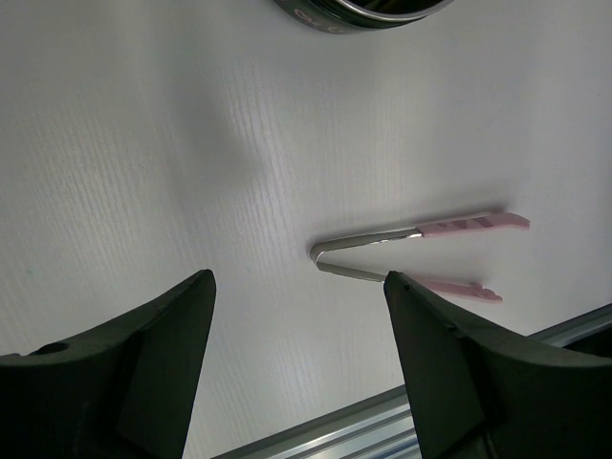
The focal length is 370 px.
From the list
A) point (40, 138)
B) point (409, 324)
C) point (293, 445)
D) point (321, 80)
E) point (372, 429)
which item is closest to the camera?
point (409, 324)

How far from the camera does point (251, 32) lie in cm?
20.5

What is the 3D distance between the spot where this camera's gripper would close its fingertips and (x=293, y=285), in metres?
0.124

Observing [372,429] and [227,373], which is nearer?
[227,373]

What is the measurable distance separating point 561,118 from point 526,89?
0.049m

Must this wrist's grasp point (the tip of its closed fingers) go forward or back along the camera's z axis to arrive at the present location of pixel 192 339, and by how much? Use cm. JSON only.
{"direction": "back", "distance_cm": 3.0}

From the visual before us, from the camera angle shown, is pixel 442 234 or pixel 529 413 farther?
pixel 442 234

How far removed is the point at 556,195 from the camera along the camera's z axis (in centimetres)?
32.9

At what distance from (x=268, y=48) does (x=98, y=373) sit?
19.5 cm

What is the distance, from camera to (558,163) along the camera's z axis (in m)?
0.316

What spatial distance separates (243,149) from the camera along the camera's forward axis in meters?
0.226

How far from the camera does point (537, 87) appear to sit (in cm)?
28.2

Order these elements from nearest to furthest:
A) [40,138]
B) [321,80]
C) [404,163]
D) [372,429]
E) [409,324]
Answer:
[409,324]
[40,138]
[321,80]
[404,163]
[372,429]

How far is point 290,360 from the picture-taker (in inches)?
11.62

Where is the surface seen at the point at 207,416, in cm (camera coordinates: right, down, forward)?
(-7.8, 14.3, 28.9)

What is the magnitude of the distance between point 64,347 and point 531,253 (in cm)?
37.5

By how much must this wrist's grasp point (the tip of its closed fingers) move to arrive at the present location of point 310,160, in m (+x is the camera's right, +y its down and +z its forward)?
(0.004, -0.066, 0.093)

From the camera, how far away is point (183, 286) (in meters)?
0.123

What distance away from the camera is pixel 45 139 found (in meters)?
0.191

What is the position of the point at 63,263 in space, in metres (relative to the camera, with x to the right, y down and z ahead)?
(-0.142, 0.018, 0.214)

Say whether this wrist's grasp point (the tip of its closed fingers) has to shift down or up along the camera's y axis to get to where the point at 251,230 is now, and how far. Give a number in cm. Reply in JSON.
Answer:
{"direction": "up", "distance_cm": 2.1}

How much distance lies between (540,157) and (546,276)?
0.128 meters

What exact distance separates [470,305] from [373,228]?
0.141 m

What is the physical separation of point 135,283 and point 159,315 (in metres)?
0.153

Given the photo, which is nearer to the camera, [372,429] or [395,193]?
[395,193]

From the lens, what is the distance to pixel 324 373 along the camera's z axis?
0.313 metres

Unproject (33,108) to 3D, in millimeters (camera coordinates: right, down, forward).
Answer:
(-137, -62, 185)
